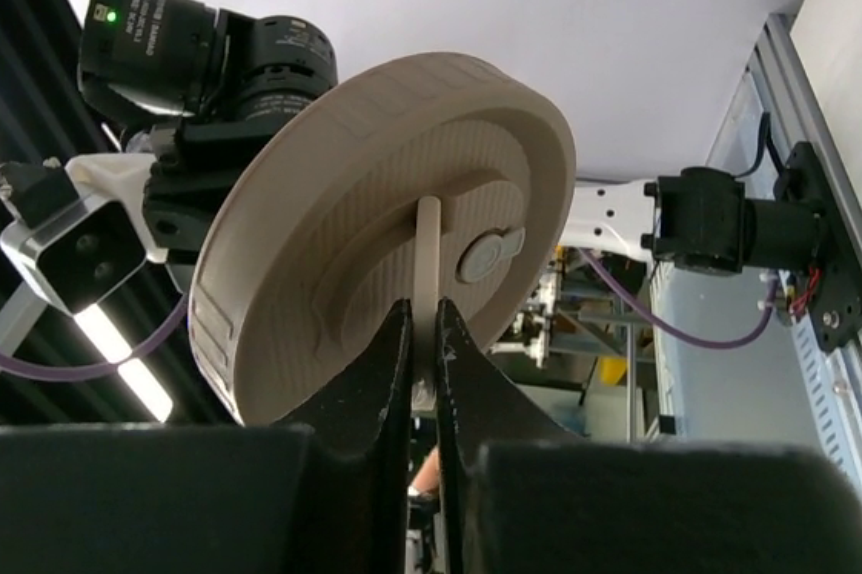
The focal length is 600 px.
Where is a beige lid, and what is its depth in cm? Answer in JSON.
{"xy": [306, 260], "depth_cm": 13.0}
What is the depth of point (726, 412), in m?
0.713
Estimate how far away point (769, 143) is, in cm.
58.0
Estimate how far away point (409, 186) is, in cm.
14.0
